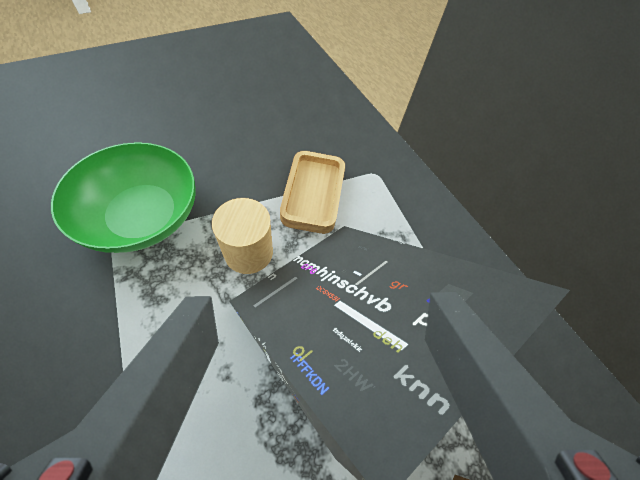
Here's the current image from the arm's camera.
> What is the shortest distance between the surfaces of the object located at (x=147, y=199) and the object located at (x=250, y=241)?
Approx. 0.030 m
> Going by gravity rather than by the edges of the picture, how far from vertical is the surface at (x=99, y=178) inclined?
Approx. 45°
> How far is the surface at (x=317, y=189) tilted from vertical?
Approx. 90°
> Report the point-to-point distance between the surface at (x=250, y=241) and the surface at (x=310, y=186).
Approx. 0.106 m
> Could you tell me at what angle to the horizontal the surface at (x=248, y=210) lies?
Approx. 0°
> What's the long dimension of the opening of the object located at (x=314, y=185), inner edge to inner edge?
Approx. 0.073 m
